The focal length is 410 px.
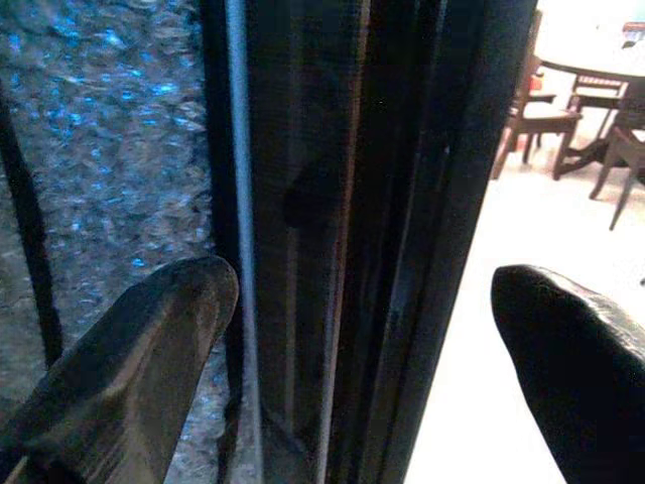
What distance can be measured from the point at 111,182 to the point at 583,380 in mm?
113

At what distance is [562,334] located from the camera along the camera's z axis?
7.5cm

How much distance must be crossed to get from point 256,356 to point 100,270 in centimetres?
5.9

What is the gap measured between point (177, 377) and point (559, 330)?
0.232 ft

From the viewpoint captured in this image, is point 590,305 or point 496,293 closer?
point 590,305

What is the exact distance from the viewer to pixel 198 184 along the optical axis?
10.7cm

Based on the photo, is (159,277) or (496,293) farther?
(496,293)

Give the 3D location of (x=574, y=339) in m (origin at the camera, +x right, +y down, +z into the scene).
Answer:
(0.045, 0.018, 0.072)

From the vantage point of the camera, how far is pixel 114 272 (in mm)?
120

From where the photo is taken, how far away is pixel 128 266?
11.8 cm

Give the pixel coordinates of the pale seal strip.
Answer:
(243,201)

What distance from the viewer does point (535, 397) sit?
83 mm

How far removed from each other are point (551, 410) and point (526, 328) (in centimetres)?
1.7

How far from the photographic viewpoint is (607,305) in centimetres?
7.4

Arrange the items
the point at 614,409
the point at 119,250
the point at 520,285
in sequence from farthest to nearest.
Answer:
the point at 119,250, the point at 520,285, the point at 614,409

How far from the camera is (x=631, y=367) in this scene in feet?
0.199

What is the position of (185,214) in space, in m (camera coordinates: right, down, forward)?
(-0.037, -0.007, 0.110)

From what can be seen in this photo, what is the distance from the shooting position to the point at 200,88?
0.097m
